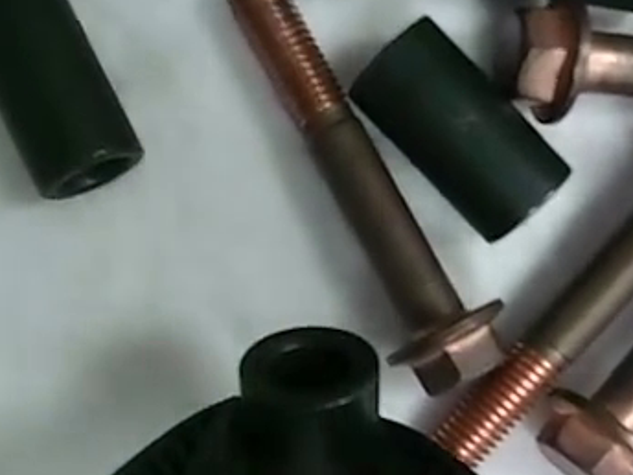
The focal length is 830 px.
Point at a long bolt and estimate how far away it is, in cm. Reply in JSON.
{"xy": [370, 177], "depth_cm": 13.9}
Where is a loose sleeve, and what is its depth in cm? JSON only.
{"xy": [453, 129], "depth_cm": 13.3}
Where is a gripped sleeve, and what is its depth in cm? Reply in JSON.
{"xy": [311, 376], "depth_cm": 12.5}
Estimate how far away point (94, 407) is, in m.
0.140
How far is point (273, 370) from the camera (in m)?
0.120
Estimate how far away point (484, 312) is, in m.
0.134
